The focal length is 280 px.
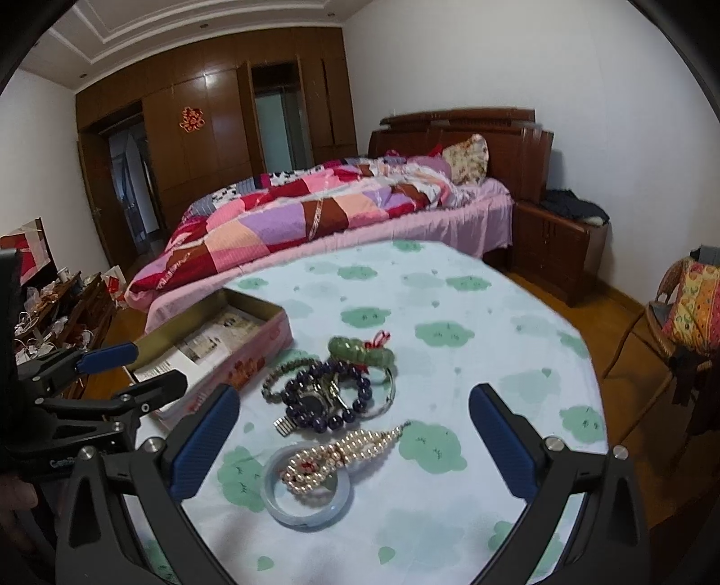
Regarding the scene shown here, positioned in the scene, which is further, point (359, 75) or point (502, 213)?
point (359, 75)

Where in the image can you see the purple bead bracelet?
(331, 401)

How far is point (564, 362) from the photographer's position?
0.766 ft

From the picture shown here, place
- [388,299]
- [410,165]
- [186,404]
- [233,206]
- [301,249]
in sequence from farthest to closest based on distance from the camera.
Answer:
1. [410,165]
2. [233,206]
3. [301,249]
4. [388,299]
5. [186,404]

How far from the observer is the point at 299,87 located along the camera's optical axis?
2.549m

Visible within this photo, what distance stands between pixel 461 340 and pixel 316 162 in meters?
3.473

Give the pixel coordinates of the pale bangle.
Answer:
(306, 500)

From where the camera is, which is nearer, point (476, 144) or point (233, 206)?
point (233, 206)

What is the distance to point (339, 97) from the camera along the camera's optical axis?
2.875m

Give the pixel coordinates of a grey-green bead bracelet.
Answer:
[288, 369]

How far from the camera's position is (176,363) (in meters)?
0.315

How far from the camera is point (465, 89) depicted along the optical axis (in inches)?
60.59

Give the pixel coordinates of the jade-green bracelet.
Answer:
(360,351)

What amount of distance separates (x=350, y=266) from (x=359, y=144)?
3.532 m

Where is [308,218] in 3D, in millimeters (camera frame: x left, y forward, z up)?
(169, 1048, 351)

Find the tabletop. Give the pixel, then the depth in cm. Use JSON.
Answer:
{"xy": [495, 315], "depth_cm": 32.5}

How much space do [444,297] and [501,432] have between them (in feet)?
1.046

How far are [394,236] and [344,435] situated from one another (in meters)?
1.007

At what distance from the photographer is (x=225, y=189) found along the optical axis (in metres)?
1.941

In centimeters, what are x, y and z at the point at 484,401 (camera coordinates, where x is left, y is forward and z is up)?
(-5.0, 9.0, -3.5)

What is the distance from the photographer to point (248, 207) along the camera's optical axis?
1157mm

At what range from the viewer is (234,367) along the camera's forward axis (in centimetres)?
26.9
